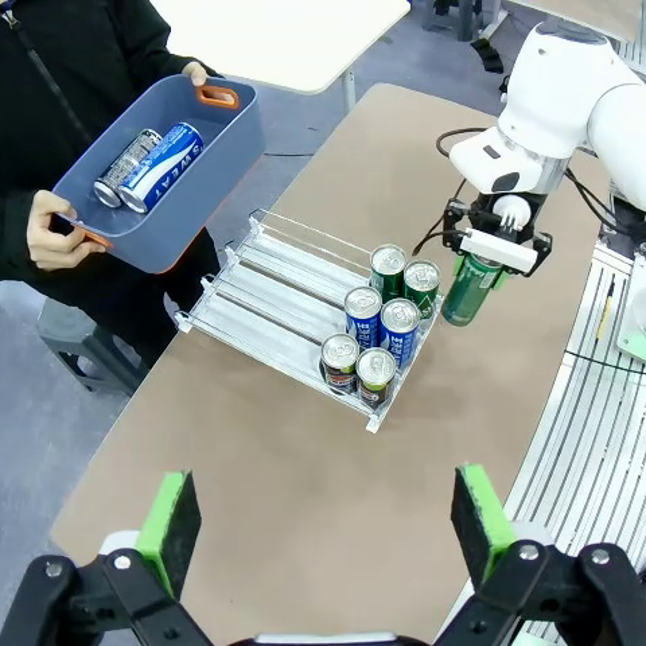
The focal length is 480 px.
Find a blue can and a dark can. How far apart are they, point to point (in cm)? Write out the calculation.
Blue can: at (400, 315), depth ≈ 63.2 cm
Dark can: at (376, 364), depth ≈ 62.2 cm
Gap across the image ≈ 7.1 cm
Depth gap = 63.2 - 62.2 = 1.0 cm
Distance = √(gap across the image² + depth gap²) = √(7.1² + 1.0²) = 7.2 cm
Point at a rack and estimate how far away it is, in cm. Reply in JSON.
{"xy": [272, 303], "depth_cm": 81.7}
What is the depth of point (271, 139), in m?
2.27
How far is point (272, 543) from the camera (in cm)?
64.6
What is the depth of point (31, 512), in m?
1.52
